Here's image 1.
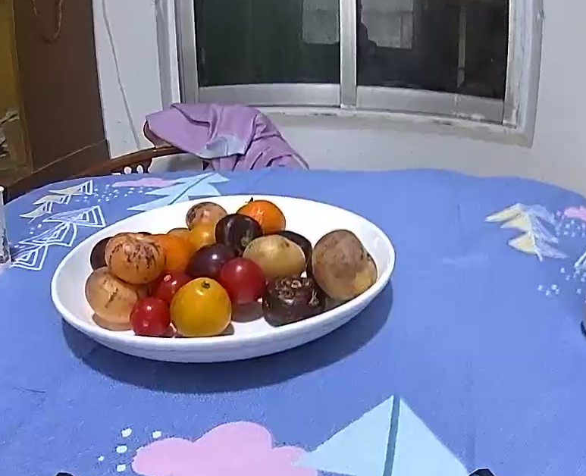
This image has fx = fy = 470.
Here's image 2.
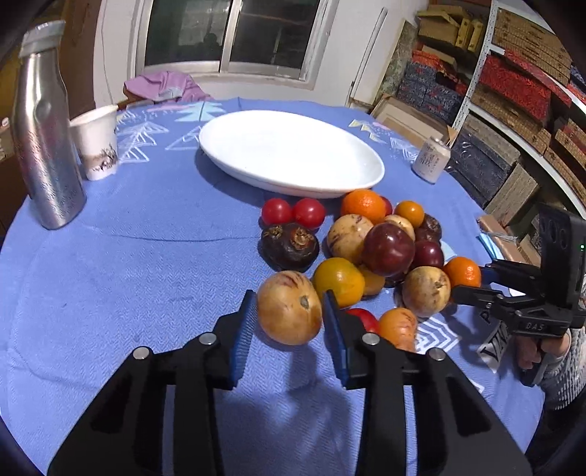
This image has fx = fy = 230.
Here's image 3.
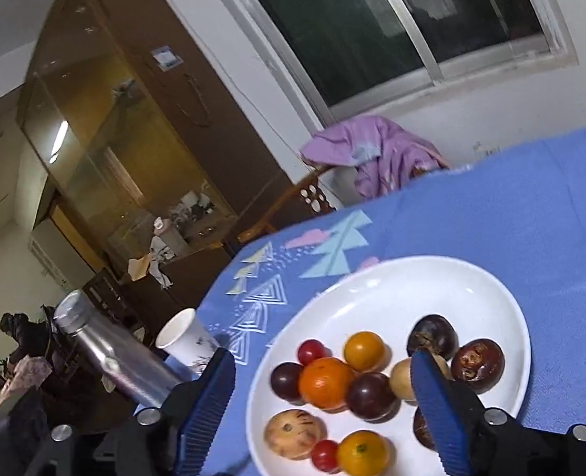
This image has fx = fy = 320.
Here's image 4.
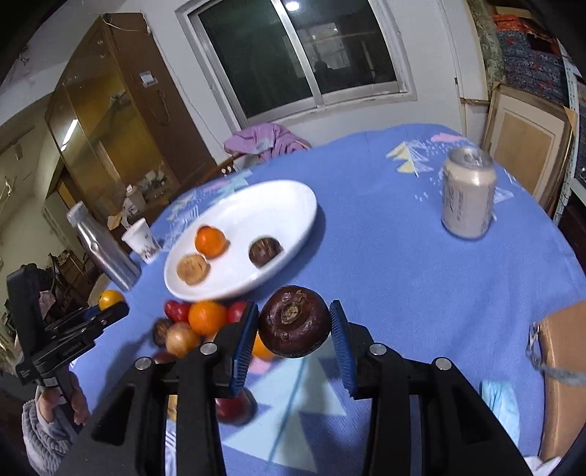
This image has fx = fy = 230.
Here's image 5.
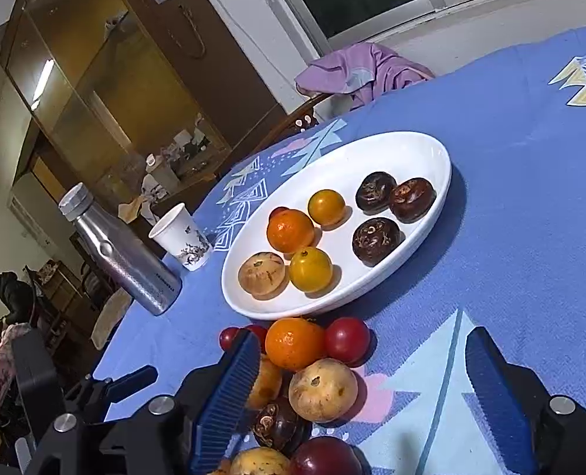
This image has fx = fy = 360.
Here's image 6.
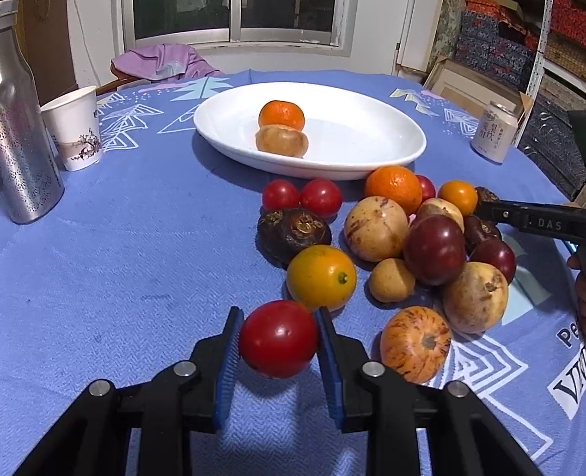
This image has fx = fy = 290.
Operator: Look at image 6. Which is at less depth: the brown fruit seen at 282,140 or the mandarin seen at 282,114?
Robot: The brown fruit
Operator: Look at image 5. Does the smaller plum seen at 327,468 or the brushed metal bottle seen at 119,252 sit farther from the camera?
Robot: The brushed metal bottle
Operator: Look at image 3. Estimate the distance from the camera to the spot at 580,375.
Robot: 147 mm
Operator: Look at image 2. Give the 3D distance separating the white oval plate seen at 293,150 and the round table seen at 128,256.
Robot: 268 mm
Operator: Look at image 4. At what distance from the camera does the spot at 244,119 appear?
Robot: 1352 mm
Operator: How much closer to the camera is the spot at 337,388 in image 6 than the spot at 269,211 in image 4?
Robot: 304 mm
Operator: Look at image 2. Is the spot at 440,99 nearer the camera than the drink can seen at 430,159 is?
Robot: No
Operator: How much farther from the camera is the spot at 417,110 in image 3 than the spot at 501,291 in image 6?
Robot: 990 mm
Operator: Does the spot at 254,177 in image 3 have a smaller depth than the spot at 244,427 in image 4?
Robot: No
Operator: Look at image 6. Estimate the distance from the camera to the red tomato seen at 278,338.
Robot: 98 mm
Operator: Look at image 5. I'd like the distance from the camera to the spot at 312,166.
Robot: 457 mm
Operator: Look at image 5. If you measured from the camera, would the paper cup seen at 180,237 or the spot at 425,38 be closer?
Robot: The paper cup seen at 180,237
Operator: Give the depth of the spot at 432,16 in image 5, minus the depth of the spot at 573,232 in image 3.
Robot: 880 mm
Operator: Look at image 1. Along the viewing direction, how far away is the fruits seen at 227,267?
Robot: 297 mm
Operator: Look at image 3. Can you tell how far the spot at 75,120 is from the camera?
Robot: 1253 mm
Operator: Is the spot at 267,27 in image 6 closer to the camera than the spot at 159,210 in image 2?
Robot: No
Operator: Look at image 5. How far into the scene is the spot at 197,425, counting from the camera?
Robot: 76 mm
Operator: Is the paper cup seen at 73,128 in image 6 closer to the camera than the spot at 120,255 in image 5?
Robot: Yes
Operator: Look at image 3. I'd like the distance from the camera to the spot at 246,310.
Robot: 506 mm
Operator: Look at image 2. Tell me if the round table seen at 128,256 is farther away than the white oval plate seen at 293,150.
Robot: No
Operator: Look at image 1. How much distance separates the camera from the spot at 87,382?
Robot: 259 mm
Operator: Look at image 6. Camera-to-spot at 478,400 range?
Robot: 56 mm
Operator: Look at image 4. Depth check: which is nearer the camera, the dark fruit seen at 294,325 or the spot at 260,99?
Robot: The dark fruit seen at 294,325
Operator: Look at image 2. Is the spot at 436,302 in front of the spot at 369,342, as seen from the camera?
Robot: No
